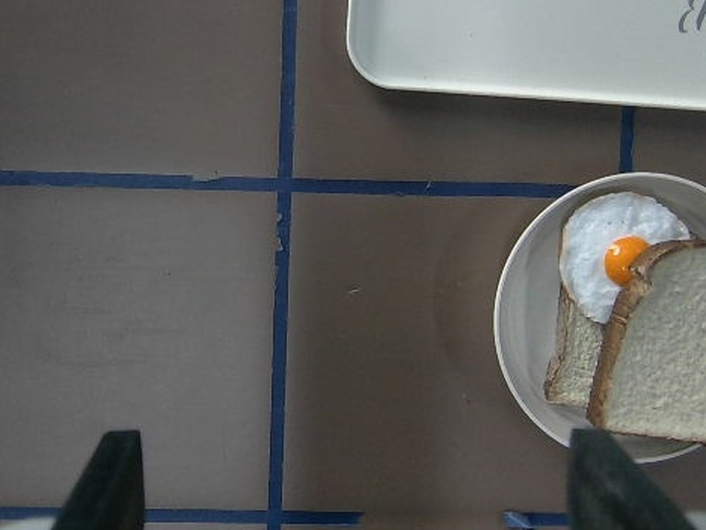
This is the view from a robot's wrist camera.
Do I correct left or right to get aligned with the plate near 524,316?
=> The plate near 524,316? right.
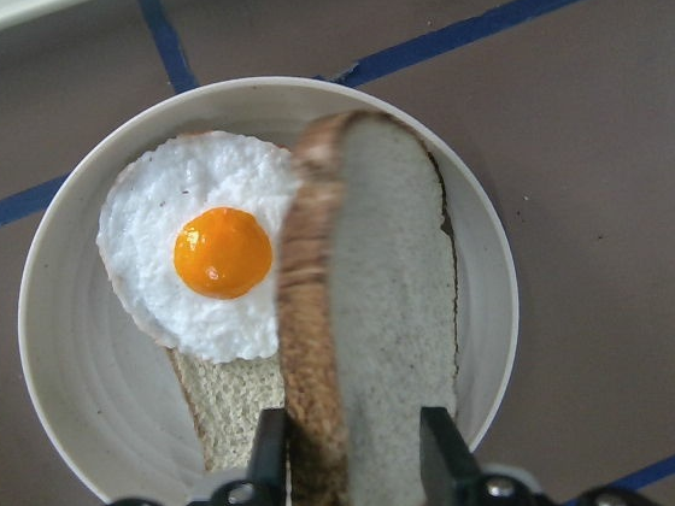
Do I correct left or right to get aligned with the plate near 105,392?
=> The plate near 105,392? left.
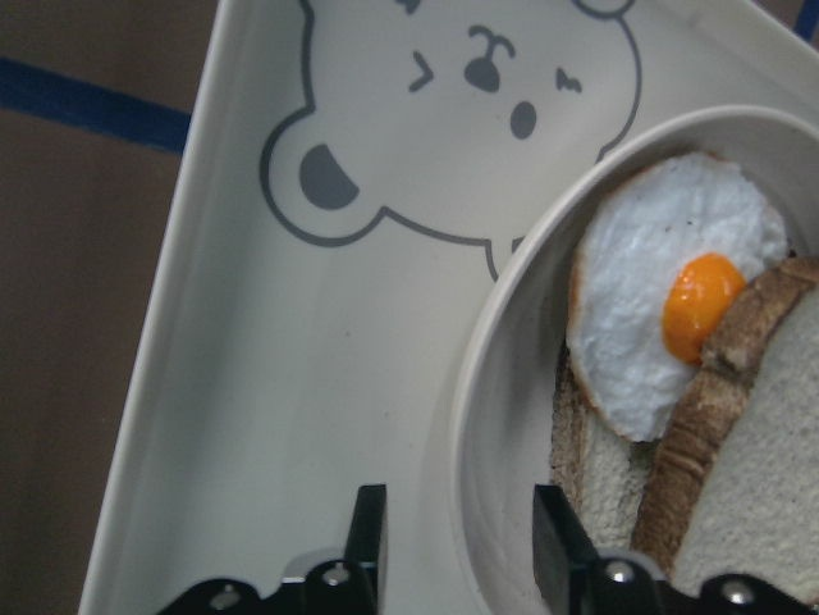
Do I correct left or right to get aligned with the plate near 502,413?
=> The plate near 502,413? right.
